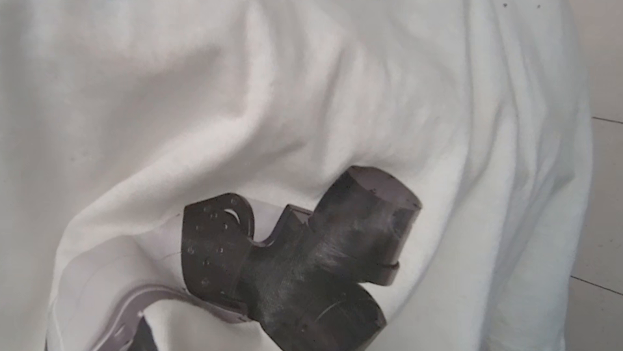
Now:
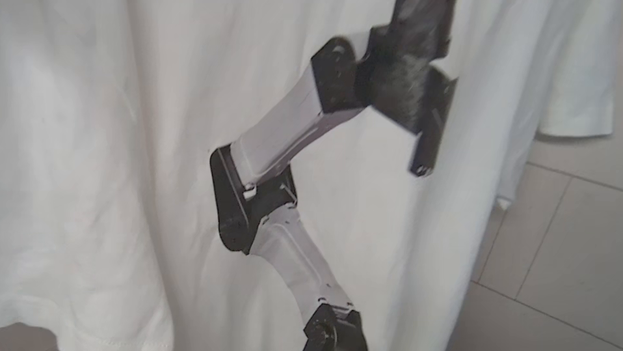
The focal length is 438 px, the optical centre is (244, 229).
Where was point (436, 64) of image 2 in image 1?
moved
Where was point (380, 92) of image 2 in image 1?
moved
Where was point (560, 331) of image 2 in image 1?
out of view
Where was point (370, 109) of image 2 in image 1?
moved
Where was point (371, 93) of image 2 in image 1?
moved
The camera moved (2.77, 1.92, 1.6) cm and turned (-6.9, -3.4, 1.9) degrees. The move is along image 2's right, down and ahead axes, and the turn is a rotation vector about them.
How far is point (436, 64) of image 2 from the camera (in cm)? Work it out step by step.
Same point in image 1: it moved, so can't triangulate
Estimated depth ≈ 25.4 cm
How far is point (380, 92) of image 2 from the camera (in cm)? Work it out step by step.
Same point in image 1: it moved, so can't triangulate
Estimated depth ≈ 25.5 cm
